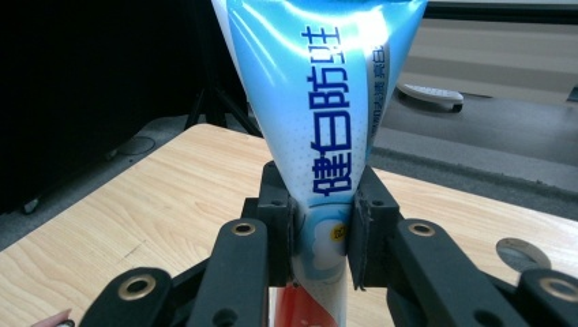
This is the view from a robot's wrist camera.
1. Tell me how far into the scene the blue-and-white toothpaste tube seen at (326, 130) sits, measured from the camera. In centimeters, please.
7.6 centimeters
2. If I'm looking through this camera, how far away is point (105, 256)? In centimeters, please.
34.7 centimeters
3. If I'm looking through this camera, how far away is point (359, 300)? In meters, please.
0.292 meters
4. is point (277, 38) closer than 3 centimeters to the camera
no
